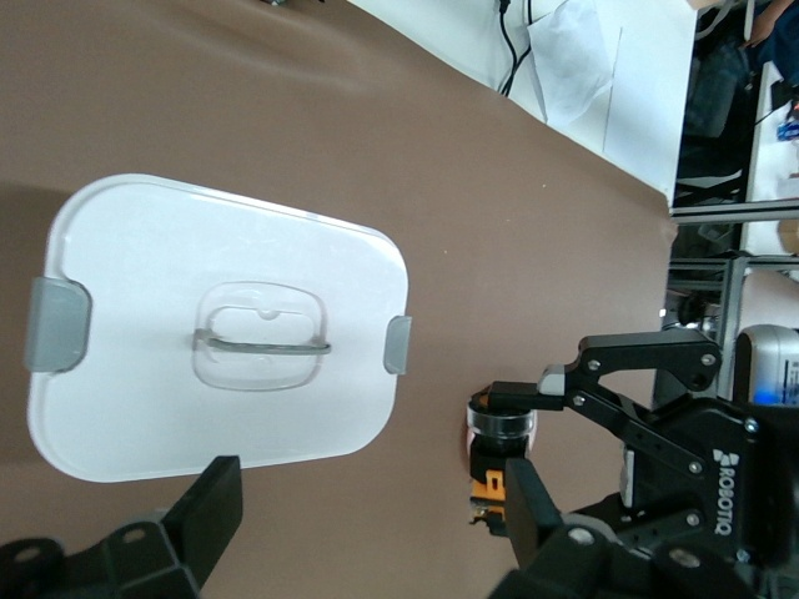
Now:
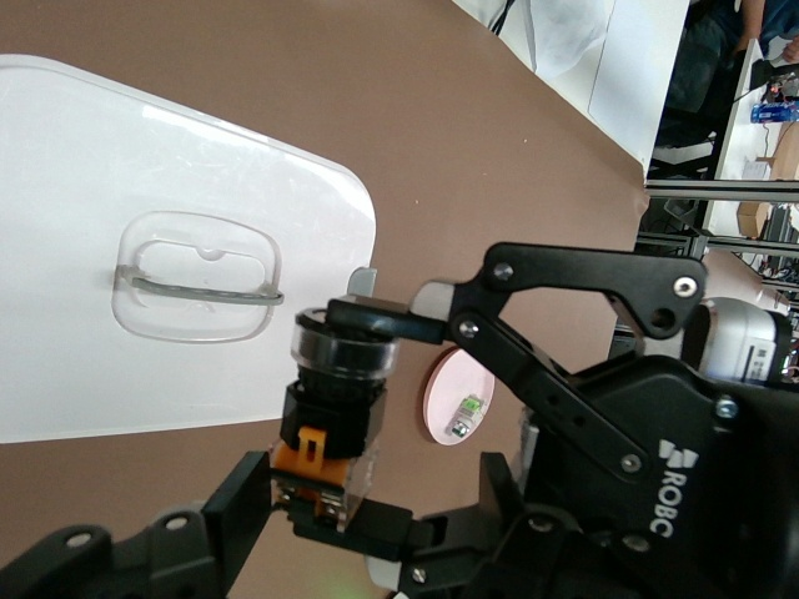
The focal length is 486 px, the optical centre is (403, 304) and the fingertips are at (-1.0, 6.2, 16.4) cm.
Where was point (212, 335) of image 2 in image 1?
[273, 383]
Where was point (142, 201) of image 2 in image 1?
[214, 276]
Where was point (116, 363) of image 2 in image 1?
[196, 412]
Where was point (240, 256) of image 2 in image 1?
[292, 314]
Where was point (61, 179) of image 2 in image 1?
[153, 264]
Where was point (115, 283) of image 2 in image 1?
[194, 344]
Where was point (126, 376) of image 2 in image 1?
[204, 422]
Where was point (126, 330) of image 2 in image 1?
[203, 383]
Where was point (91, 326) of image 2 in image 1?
[175, 381]
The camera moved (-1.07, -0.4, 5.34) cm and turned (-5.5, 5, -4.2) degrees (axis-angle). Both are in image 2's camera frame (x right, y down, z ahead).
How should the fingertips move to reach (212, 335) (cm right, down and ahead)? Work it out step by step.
Same point in image 1: (273, 383)
Lens distortion: small
Without the rotation = (273, 383) rotated by (5.5, -5, 4.2) degrees = (224, 326)
Shift in x = 224 - 212 = 12 px
Pixels from centre = 224 - 403 = -179 px
Depth = (focal length * move right - pixels from centre * move ahead) / shift = (486 * (-1.07) - (-179) * 5.34) / 12 = (-520.02 - (-955.86)) / 12 = 435.84 / 12 = 36.3 cm
Right of the camera = (x - centre x) * depth / focal length = (212 - 403) * 36.3 / 486 = -14.3 cm
Down from the camera = (y - centre y) * depth / focal length = (335 - 304) * 36.3 / 486 = 2.3 cm
Offset = (right, down, depth) - fingertips = (-14.3, 2.3, 36.3) - (-1.0, 6.2, 16.4) = (-13.3, -3.9, 19.9) cm
Would closing now pinch that exact spot? no
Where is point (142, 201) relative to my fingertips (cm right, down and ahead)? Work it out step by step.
Same point in image 1: (214, 276)
Lens distortion: small
Without the rotation = (214, 276) rotated by (5.5, -5, 4.2) degrees = (165, 211)
Shift in x = 165 - 142 = 23 px
Pixels from centre = 165 - 403 = -238 px
Depth = (focal length * move right - pixels from centre * move ahead) / shift = (486 * (-1.07) - (-238) * 5.34) / 23 = (-520.02 - (-1270.92)) / 23 = 750.9 / 23 = 32.6 cm
Right of the camera ≈ -17.7 cm
Down from the camera ≈ -7.0 cm
Offset = (right, down, depth) - fingertips = (-17.7, -7.0, 32.6) - (-1.0, 6.2, 16.4) = (-16.7, -13.2, 16.2) cm
Would closing now pinch that exact spot? no
